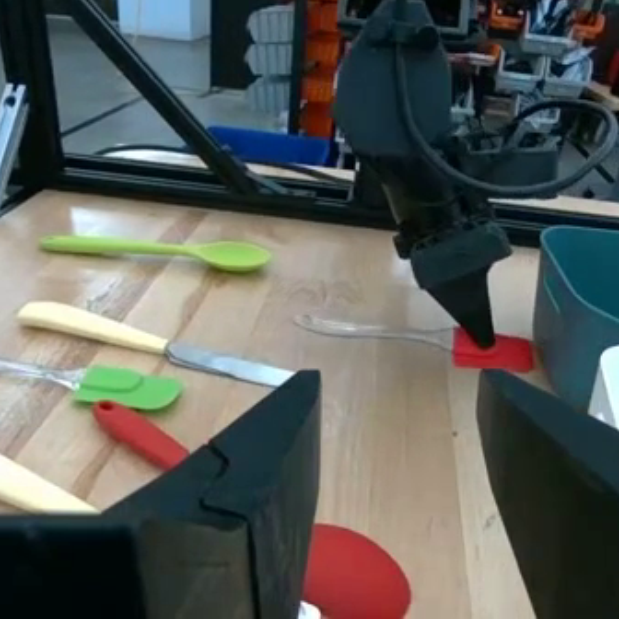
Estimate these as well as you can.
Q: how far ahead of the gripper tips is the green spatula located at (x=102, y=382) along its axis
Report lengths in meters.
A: 0.223 m
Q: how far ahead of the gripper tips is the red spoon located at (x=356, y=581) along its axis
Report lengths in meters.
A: 0.106 m
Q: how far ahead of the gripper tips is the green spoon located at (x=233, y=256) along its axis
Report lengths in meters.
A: 0.394 m
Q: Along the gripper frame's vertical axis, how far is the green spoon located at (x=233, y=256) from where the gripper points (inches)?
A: down 4.0 in
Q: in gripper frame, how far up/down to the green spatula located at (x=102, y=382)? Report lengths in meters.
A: down 0.126 m
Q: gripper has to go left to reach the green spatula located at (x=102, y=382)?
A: yes
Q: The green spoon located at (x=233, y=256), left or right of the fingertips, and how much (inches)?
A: left 4.1 in
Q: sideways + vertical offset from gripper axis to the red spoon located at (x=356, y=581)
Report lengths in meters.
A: left 0.003 m; down 0.161 m
